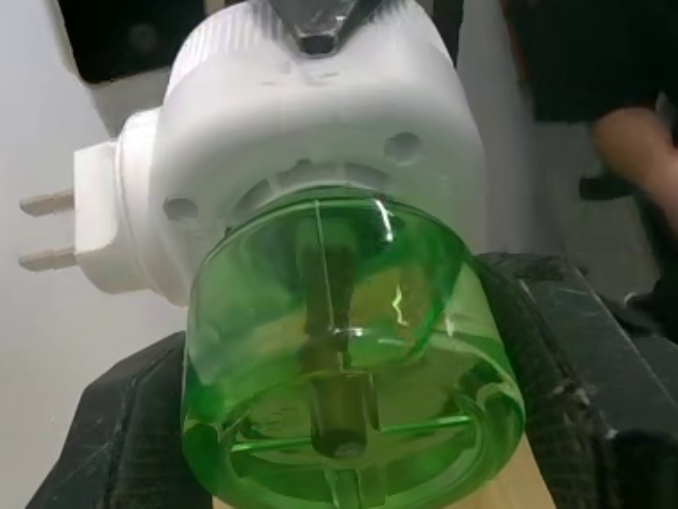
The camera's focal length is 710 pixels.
* **camera depth of point (222,213):** 10.6 cm
* **d_depth(point (204,302), point (648,418)):** 2.7 cm
* **point (334,115) depth (from camera):** 9.8 cm
